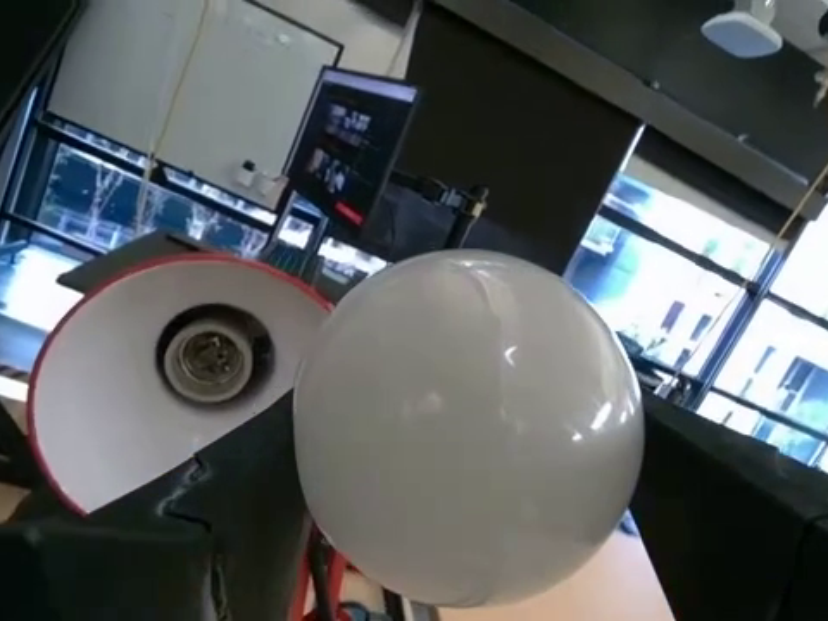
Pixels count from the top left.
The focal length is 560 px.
Distance from the fingertips to the white globe: 3.2 cm.
